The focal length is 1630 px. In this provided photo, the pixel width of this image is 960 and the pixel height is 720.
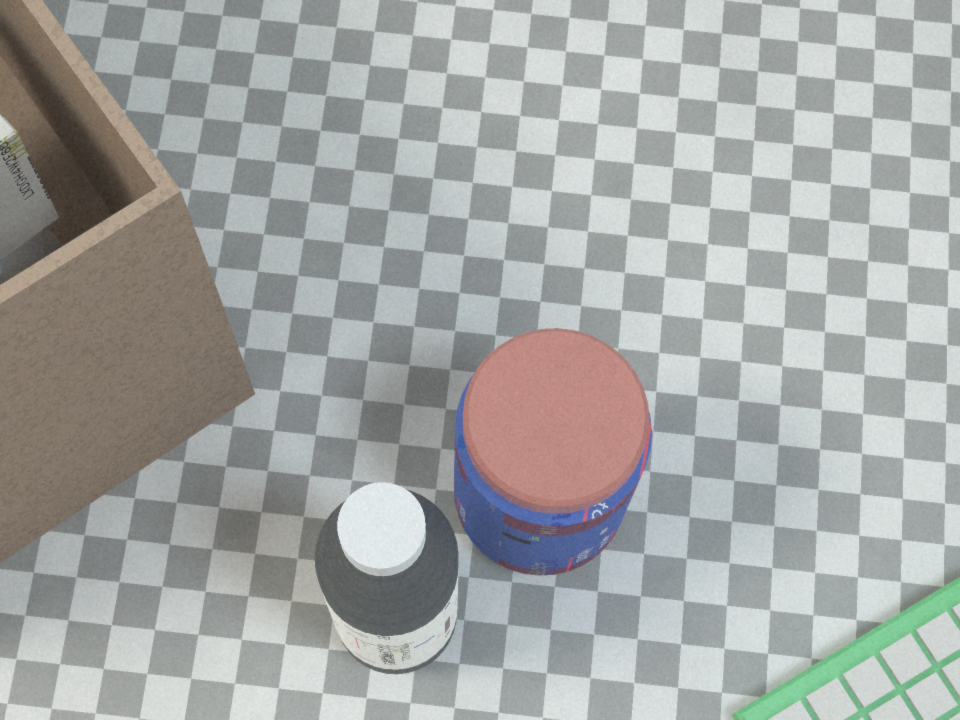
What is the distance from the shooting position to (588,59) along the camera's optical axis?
2.643ft

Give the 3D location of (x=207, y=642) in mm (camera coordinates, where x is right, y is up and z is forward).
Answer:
(-118, -123, 709)

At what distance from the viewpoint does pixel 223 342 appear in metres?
0.670

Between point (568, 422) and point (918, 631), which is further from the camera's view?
point (918, 631)

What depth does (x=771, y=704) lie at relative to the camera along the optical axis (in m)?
0.691

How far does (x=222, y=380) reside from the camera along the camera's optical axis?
705 millimetres

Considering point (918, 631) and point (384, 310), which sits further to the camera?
point (384, 310)

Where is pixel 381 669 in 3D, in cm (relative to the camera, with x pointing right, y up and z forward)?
(-4.2, -13.2, 69.7)

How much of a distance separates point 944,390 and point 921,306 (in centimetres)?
4.2

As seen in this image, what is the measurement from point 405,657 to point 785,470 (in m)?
0.198

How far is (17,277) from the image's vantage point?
1.729 feet

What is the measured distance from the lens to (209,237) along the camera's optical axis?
771mm

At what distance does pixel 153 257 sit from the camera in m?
0.566

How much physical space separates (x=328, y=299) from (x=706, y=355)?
0.178 m

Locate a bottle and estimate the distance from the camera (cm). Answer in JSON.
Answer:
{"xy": [390, 577], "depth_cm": 57.1}

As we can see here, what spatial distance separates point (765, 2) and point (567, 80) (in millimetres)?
110

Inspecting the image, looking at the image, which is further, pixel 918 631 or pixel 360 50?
pixel 360 50

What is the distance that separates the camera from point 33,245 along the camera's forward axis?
65.9cm
